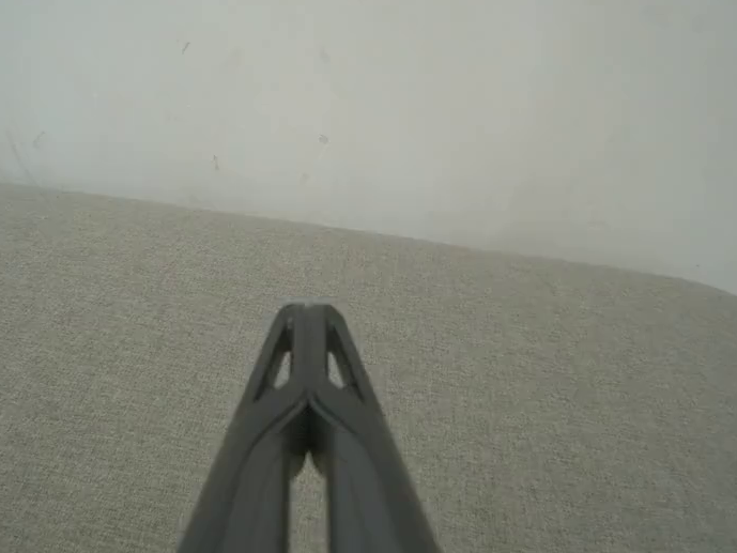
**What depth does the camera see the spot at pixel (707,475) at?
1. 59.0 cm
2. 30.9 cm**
2

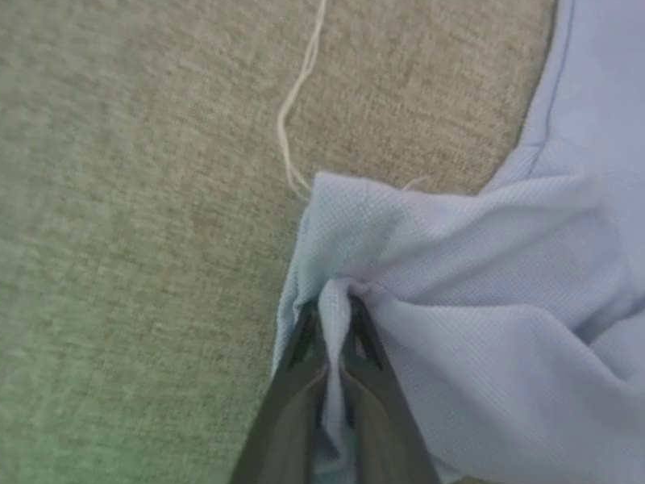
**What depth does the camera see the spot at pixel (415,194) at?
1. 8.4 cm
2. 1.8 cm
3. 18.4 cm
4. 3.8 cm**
1

